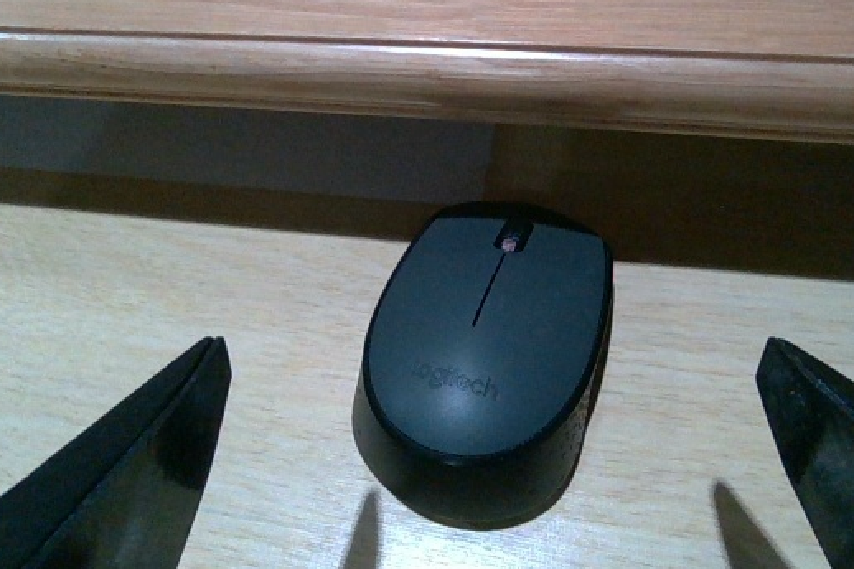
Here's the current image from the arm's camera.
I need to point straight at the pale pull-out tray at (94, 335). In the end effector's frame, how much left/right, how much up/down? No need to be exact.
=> left by 11 centimetres, down by 7 centimetres
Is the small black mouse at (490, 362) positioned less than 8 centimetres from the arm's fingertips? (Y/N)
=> Y
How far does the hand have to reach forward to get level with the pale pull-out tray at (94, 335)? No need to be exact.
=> 9 centimetres
